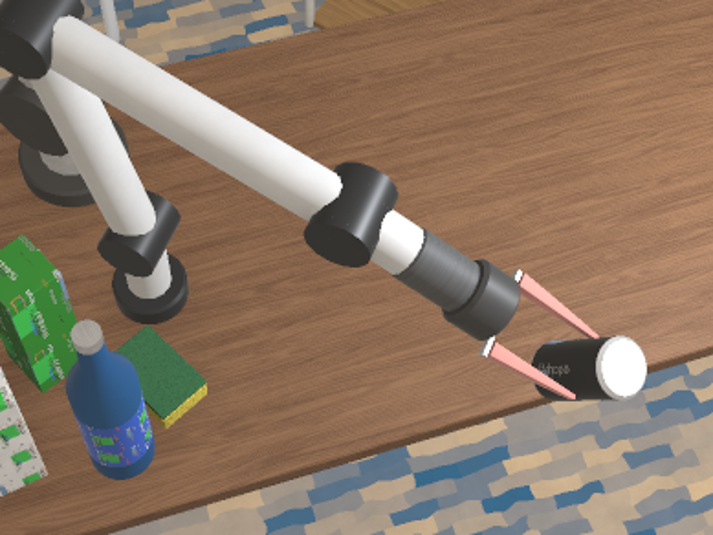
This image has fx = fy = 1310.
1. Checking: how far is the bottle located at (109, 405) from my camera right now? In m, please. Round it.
1.4m
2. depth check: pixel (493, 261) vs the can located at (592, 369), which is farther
pixel (493, 261)
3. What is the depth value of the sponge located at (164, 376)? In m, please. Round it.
1.6m
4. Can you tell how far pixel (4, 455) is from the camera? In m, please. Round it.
1.4m
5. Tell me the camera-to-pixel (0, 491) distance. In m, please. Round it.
1.5m
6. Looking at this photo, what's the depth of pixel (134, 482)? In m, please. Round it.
1.5m
